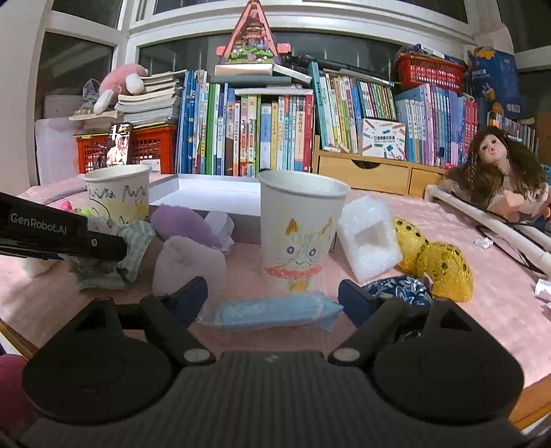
1. Considering only the cat-drawn paper cup @ (298, 234) and the blue face mask @ (272, 312), is the cat-drawn paper cup @ (298, 234) in the foreground or the background?
the background
2. Taking max over x of the image's centre point and the dark blue patterned cloth @ (403, 289), which would be picked, the object or the centre?
the object
